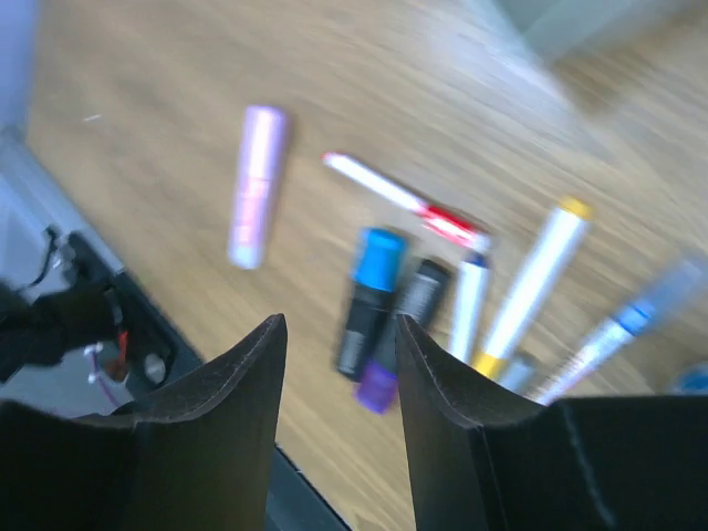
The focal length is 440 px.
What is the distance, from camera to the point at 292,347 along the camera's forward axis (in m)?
0.335

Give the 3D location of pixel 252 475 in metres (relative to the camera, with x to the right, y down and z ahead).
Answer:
(-0.025, 0.049, 0.101)

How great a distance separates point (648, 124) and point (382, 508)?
0.293m

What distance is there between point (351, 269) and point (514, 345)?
0.113 metres

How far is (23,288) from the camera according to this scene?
1.949ft

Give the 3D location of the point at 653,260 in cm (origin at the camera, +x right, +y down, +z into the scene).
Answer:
(13.7, -0.3, 19.9)

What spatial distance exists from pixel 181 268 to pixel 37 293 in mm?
322

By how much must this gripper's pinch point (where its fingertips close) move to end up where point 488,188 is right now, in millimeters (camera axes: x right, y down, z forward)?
(77, -62, 85)

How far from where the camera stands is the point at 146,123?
1.259ft

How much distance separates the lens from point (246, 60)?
0.308 metres

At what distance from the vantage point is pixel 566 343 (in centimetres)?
22.6

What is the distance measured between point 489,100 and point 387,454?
0.237 metres

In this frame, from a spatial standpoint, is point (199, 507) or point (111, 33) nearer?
point (199, 507)

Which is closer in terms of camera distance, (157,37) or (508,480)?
(508,480)

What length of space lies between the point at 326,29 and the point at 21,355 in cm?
36.5

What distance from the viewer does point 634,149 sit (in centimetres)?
19.5

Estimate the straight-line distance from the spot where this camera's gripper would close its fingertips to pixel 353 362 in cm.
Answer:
14.7

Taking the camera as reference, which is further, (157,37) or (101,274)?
(101,274)

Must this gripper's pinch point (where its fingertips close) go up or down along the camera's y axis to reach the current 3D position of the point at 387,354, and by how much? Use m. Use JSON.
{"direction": "down", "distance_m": 0.034}

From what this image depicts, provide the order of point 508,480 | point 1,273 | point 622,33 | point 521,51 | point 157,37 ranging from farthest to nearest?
point 1,273
point 157,37
point 521,51
point 622,33
point 508,480

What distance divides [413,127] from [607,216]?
4.46 inches

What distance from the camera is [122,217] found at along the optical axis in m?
0.432

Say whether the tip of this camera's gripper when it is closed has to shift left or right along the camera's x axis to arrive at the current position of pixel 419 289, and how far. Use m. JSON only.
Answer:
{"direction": "right", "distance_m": 0.043}

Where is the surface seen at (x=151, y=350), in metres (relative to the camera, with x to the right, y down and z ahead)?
(-0.209, 0.083, 0.438)

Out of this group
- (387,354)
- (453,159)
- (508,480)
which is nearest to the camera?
(508,480)

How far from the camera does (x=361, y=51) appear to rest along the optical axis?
25.9 cm

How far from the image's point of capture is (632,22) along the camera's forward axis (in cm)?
18.7
